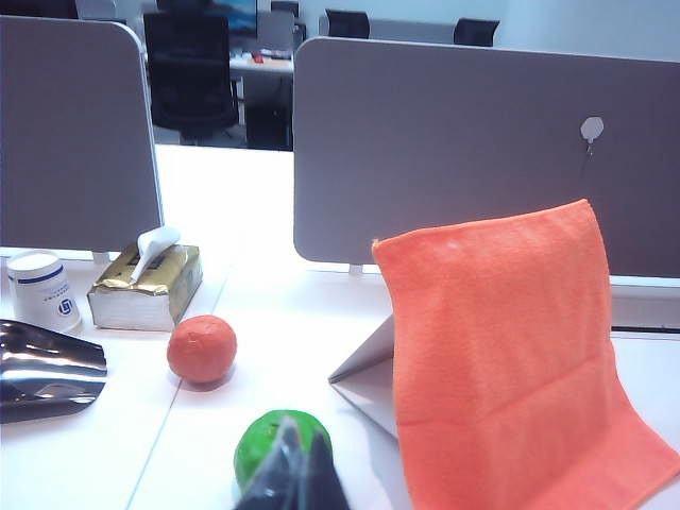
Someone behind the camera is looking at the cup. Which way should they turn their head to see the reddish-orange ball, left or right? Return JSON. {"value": "right"}
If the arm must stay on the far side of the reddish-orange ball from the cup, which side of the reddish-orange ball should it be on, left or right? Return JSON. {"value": "right"}
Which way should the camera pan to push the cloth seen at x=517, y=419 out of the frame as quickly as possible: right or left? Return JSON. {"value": "left"}
